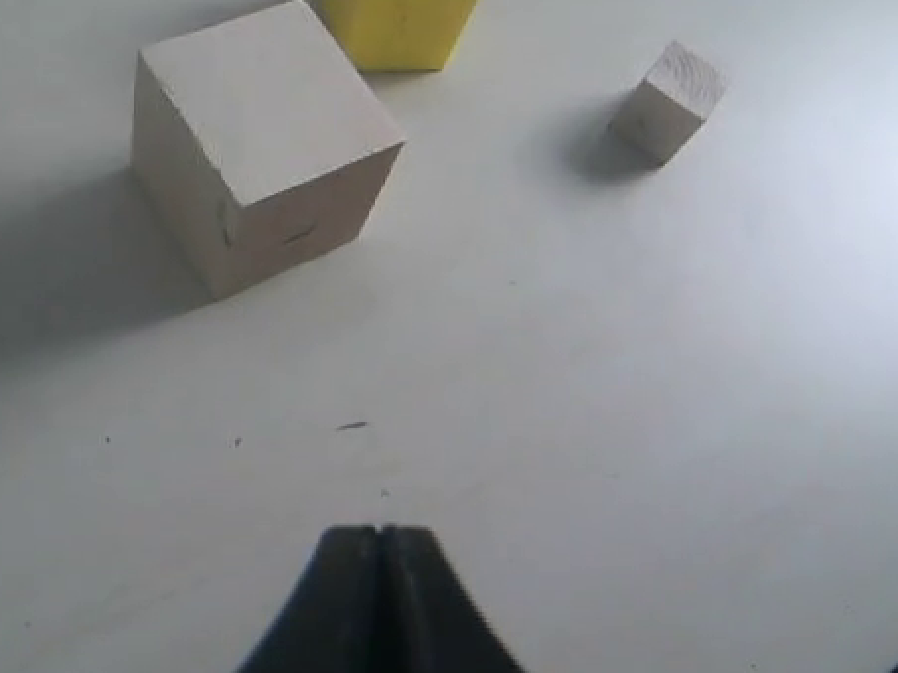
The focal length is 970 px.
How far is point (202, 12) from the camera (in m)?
0.50
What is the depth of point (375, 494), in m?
0.41
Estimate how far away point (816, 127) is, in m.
0.58
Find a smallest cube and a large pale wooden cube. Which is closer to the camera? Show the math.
Smallest cube: at (681, 89), depth ~ 50.5 cm
Large pale wooden cube: at (265, 147), depth ~ 37.7 cm
Depths: 37.7 < 50.5
Closer: large pale wooden cube
